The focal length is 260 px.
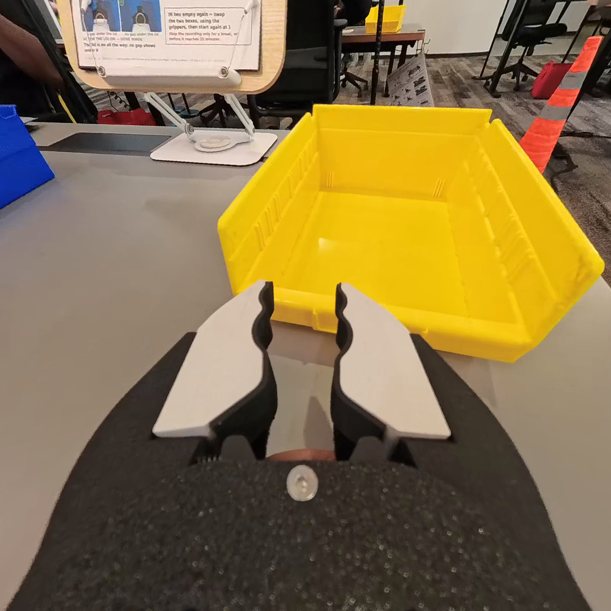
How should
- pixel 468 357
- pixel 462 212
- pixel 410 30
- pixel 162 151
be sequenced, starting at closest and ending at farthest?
pixel 468 357
pixel 462 212
pixel 162 151
pixel 410 30

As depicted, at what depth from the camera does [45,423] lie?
0.19m

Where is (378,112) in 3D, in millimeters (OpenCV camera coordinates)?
(91, -241, 321)

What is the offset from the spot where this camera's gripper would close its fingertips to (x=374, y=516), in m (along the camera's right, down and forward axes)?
(0.013, 0.047, -0.098)

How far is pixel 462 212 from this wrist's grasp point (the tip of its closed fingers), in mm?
258

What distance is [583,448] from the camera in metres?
0.17

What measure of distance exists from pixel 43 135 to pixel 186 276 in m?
0.71

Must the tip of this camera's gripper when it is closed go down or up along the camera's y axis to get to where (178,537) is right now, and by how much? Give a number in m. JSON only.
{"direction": "down", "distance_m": 0.049}

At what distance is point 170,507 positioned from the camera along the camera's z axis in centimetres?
4.5

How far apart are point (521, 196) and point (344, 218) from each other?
0.19m

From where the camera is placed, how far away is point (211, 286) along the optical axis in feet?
0.90

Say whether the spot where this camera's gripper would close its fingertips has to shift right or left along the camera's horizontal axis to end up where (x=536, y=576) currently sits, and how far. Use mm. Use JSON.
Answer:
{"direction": "right", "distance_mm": 38}

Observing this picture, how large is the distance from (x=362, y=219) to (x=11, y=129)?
0.55 m

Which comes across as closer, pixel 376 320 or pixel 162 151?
pixel 376 320

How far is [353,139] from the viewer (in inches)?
13.56

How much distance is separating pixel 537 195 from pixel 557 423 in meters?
0.16

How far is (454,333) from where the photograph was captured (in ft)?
0.55

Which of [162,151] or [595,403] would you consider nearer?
[595,403]

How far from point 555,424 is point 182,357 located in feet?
0.78

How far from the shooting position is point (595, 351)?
0.21 meters

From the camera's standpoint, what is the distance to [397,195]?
1.230 ft

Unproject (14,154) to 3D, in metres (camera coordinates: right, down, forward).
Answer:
(-0.452, -0.235, 0.398)

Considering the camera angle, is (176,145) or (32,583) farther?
(176,145)

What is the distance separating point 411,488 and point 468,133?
40.0 cm

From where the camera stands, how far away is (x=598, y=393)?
7.39 inches

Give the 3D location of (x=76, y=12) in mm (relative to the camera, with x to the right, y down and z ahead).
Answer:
(-330, -424, 370)

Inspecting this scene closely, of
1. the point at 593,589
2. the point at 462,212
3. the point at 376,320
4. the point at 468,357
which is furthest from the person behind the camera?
the point at 462,212
